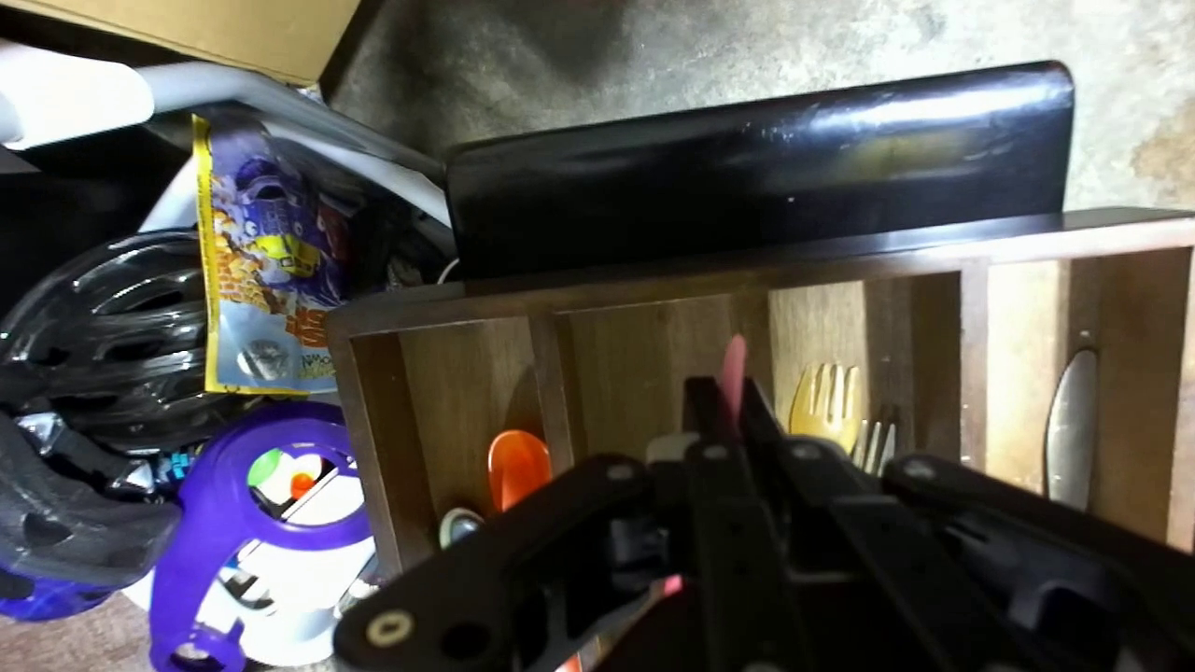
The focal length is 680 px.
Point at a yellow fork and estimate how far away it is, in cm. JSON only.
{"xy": [826, 400], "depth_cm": 26.6}
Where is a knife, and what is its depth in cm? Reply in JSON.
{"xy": [1075, 429], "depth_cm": 26.7}
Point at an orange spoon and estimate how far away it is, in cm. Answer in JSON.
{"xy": [519, 466], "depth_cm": 26.8}
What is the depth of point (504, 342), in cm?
27.1
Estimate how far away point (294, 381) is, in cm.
66.8
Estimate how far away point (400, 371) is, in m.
0.28
